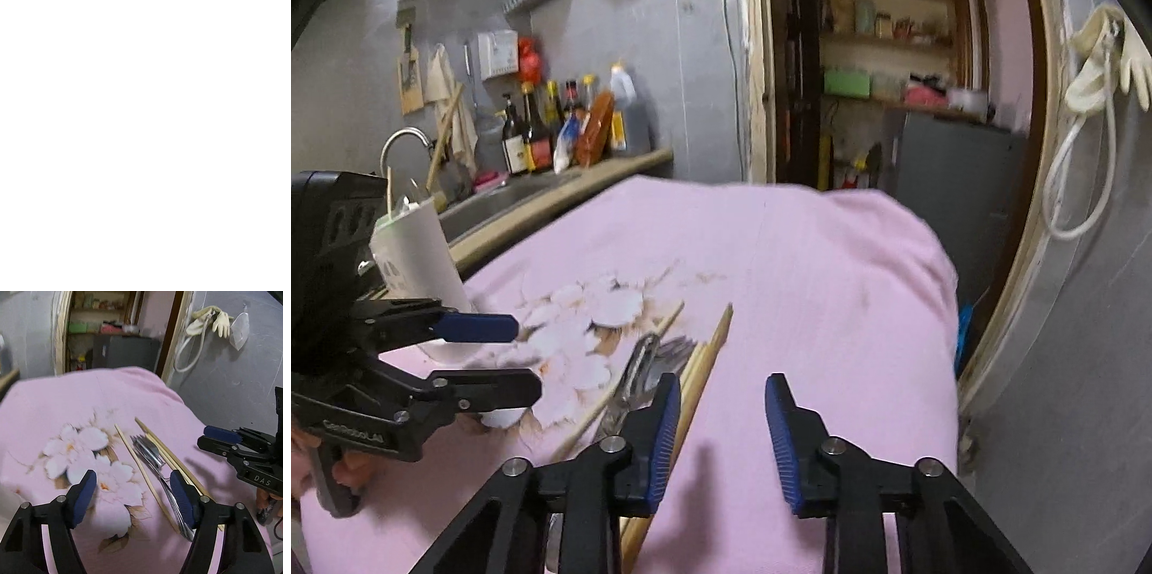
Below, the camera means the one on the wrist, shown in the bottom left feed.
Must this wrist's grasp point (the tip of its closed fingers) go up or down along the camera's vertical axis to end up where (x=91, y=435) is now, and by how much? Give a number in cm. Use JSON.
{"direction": "up", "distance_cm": 3.6}

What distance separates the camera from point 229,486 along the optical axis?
0.566 ft

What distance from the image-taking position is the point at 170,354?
0.81m

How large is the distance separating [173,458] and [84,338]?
199.4 centimetres

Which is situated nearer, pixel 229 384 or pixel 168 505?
pixel 168 505

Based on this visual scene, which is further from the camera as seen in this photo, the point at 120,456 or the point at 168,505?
the point at 120,456

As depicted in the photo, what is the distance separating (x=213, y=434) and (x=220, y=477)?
0.244 feet

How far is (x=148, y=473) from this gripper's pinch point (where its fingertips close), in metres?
0.05

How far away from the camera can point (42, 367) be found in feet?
1.58

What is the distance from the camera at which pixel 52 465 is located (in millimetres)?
139

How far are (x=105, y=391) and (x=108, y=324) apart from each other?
169.3 cm

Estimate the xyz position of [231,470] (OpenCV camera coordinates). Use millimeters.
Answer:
(167, 67, 199)

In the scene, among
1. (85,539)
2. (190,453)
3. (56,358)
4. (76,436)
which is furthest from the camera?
(56,358)

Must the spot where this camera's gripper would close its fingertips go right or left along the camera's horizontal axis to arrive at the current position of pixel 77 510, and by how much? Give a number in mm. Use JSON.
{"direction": "left", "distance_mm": 29}

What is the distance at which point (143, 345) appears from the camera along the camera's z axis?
100.9 centimetres

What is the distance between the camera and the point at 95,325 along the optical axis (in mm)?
1295

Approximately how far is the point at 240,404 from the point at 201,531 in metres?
0.77

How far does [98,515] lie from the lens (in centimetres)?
11.1

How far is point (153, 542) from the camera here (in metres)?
0.10

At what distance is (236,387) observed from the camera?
1.885ft

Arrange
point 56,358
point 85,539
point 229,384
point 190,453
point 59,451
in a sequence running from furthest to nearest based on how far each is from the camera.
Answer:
1. point 229,384
2. point 56,358
3. point 190,453
4. point 59,451
5. point 85,539

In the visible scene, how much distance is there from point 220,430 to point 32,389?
41.7 cm

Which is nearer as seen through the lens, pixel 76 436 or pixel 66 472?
pixel 66 472

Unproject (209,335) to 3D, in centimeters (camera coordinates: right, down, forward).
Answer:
(45.3, -62.7, 61.7)

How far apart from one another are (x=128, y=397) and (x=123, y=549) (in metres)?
0.29

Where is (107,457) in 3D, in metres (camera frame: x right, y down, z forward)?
(-0.045, 0.033, 0.173)

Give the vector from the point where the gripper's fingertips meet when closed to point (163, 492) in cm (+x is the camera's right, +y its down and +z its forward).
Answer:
(3.7, 3.4, 2.3)
